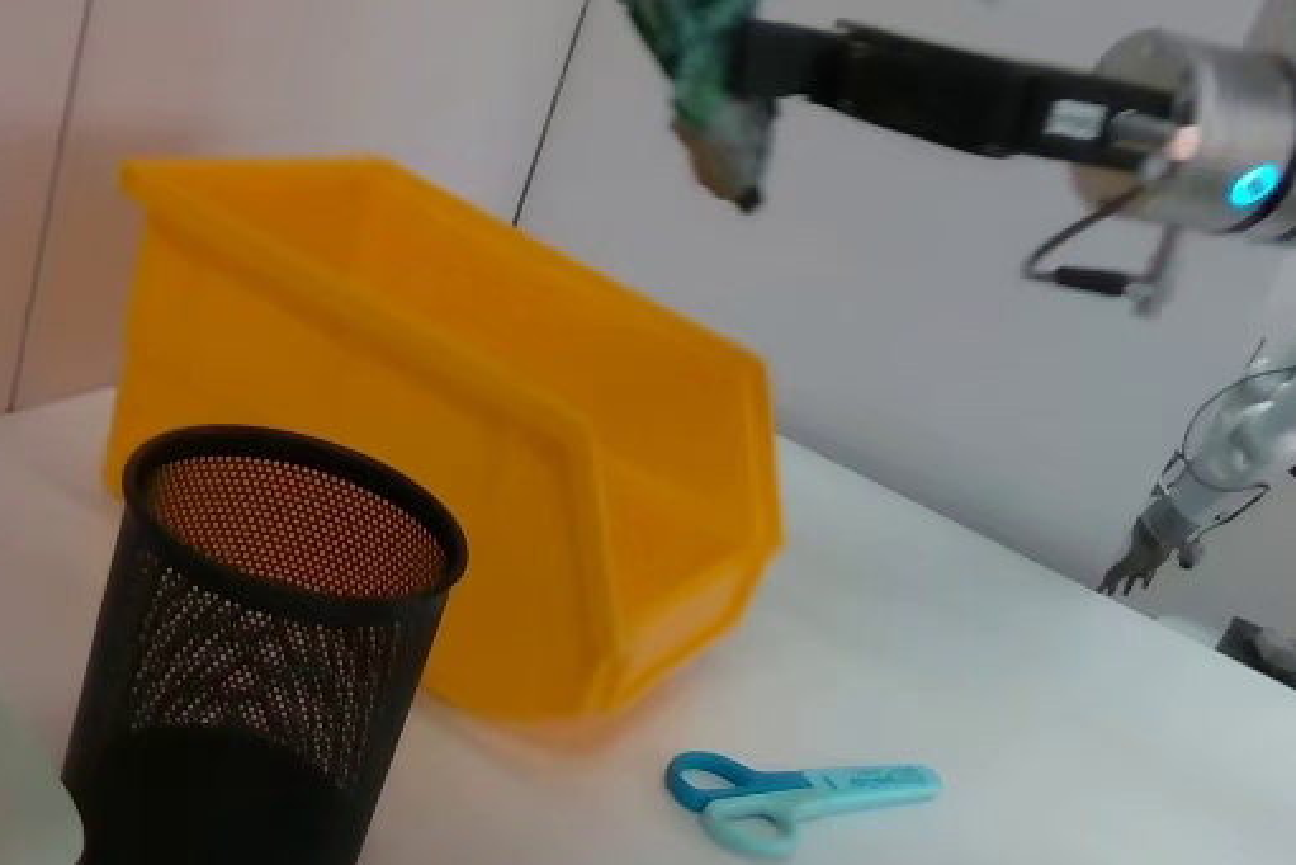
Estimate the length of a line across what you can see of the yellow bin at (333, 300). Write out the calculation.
Real size ≈ 24.0 cm
Edges: (135, 282), (746, 603)
Size in the image = sqrt((746 - 135)^2 + (603 - 282)^2) = 690 px
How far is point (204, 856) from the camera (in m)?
0.380
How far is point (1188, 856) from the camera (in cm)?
61.8
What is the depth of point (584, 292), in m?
0.584
